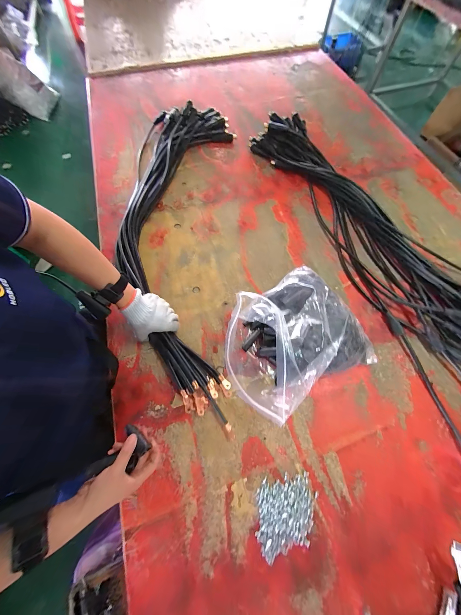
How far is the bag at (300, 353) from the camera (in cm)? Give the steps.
Edges: (232, 387), (349, 308)
Real size ~ 32.4 cm
Size in the image = sqrt((349 - 232)**2 + (387 - 308)**2) = 141 px
Focal length ~ 220 px
Depth = focal length * real size / size in the image = 220 * 32.4 / 141 = 50.6 cm
